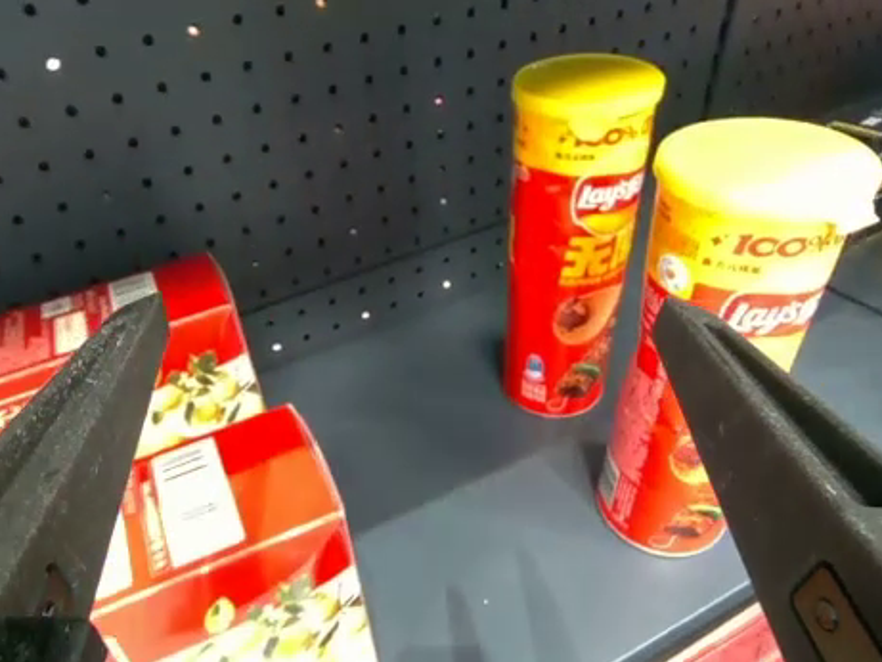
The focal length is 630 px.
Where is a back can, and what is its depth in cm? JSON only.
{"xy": [573, 228], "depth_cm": 32.2}
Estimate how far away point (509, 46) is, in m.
0.445
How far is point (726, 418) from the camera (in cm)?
10.2
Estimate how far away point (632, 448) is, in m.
0.302
